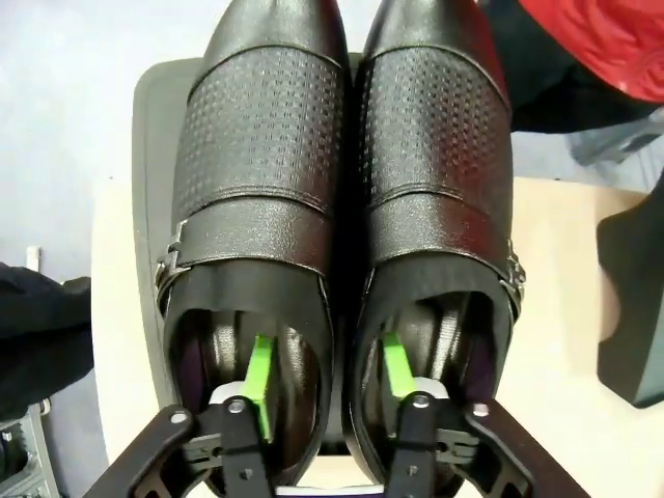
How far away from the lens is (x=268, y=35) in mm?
148

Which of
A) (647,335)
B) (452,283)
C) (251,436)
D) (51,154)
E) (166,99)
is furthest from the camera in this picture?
(51,154)

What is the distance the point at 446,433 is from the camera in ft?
0.317

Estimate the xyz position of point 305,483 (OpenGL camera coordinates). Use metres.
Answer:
(-0.022, -0.201, -0.288)

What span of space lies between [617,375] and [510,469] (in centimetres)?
30.8

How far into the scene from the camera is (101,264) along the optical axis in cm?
29.9

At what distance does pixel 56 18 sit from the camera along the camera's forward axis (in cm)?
110.6

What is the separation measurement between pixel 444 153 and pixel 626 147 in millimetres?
1493

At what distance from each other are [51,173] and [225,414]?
1.421 metres

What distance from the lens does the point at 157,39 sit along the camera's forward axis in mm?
1103

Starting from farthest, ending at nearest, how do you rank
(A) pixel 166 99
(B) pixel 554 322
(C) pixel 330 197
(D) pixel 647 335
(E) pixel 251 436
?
(B) pixel 554 322 → (D) pixel 647 335 → (A) pixel 166 99 → (C) pixel 330 197 → (E) pixel 251 436

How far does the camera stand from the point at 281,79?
0.473 ft

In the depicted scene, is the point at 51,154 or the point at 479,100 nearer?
the point at 479,100

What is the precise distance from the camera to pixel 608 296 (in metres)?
0.311

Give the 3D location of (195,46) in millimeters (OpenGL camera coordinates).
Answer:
(-466, 719, -1099)

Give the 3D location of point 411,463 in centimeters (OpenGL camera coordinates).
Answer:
(2.0, -5.1, -8.1)

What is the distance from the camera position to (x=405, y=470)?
79 mm

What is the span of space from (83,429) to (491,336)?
61.21 inches

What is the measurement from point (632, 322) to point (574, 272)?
79 mm

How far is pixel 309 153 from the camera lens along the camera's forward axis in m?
0.141

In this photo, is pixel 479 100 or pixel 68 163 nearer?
pixel 479 100

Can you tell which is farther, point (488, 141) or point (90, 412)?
point (90, 412)

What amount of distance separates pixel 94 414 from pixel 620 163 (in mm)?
2266
